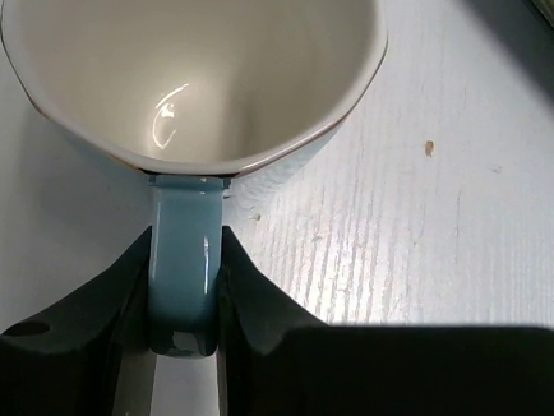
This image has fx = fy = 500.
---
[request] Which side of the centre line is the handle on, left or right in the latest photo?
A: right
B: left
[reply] B
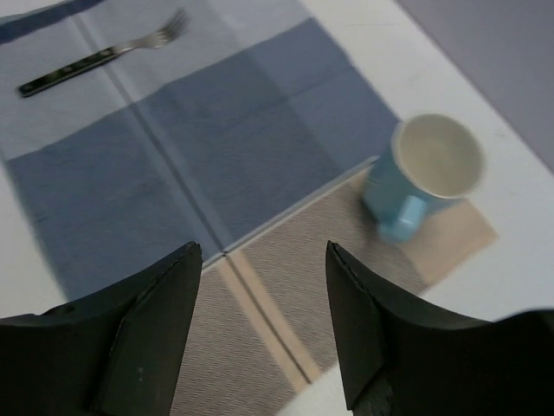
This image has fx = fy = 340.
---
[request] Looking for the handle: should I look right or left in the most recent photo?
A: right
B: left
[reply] B
